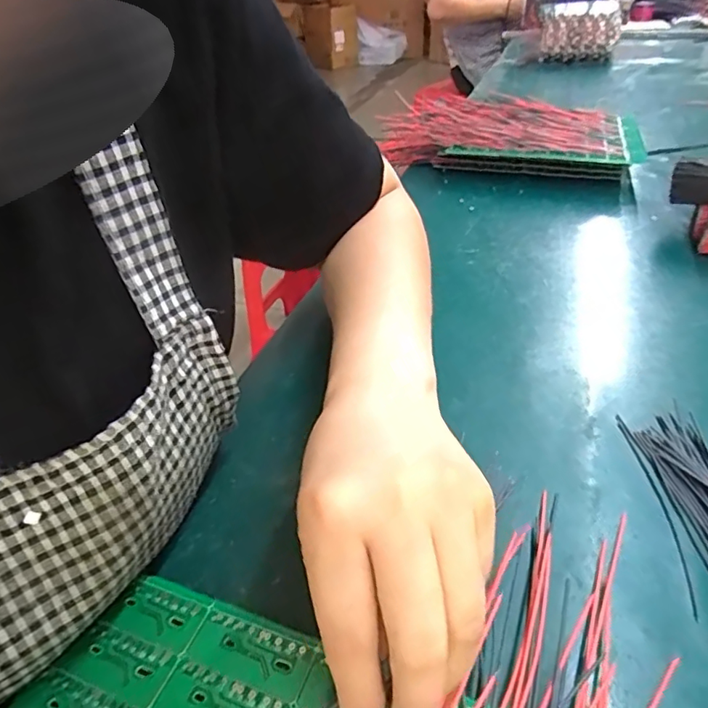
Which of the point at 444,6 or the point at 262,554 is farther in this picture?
the point at 444,6

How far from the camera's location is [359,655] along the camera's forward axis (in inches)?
6.07

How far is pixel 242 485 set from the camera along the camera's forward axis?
28.2 cm

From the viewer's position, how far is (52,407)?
193mm

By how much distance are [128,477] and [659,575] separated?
0.22 meters

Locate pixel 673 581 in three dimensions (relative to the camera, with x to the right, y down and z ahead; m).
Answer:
(0.139, 0.099, 0.224)

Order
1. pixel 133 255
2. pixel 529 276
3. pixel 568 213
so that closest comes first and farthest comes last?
pixel 133 255 < pixel 529 276 < pixel 568 213

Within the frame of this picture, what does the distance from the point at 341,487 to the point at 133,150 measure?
14.4cm

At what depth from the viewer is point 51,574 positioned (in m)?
0.19

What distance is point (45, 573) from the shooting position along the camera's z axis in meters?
0.19

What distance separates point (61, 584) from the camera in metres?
0.19

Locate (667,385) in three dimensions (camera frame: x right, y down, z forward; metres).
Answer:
(0.194, 0.020, 0.322)

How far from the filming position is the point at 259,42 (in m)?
0.24

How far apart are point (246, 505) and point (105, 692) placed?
0.10 metres

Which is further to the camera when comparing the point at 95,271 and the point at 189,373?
the point at 189,373

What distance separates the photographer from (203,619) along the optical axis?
0.699 feet

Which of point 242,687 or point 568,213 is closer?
point 242,687

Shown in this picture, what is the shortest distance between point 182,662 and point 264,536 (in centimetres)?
6.5

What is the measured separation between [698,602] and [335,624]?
16.4 cm

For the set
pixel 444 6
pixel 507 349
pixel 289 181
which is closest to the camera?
pixel 289 181

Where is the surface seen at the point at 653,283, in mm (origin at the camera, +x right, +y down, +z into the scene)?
(240, -56, 419)

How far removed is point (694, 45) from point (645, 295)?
1182 millimetres

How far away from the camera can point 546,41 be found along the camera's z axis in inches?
41.55
